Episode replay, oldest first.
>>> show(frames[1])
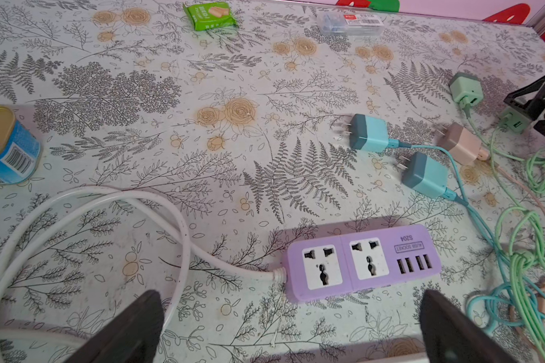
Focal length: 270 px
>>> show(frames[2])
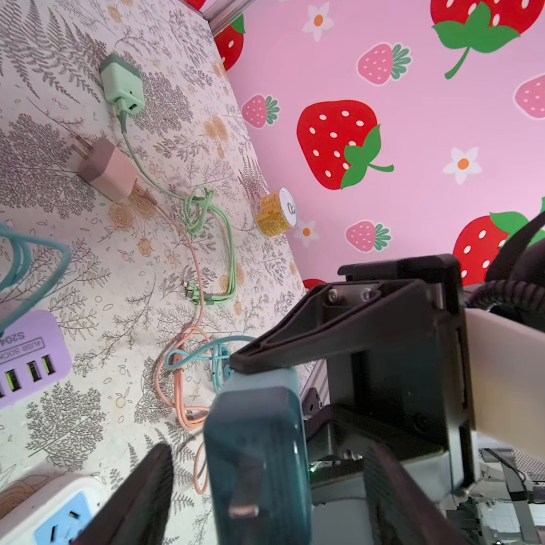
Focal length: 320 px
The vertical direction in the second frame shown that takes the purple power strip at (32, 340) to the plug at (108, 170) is up.
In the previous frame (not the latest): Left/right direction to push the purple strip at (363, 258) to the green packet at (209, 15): left.
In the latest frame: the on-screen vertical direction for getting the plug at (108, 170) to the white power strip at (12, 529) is down
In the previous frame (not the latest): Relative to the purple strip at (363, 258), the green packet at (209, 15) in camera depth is farther.
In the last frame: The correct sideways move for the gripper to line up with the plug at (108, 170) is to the left.
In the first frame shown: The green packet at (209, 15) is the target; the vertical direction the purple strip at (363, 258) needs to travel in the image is up.
